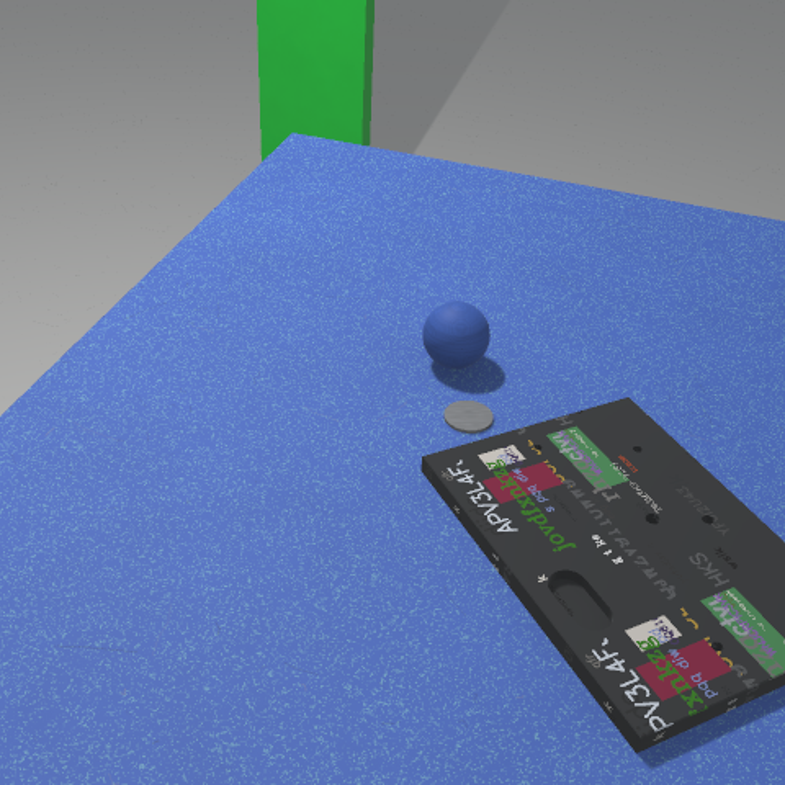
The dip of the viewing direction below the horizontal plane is 37°.
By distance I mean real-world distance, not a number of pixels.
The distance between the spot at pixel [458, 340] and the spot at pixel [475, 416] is 1.6 in.
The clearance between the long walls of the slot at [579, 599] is 0.7 in.
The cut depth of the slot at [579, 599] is 0.2 in.
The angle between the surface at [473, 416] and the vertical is 90°.
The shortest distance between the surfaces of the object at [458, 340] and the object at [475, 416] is 0.9 in.
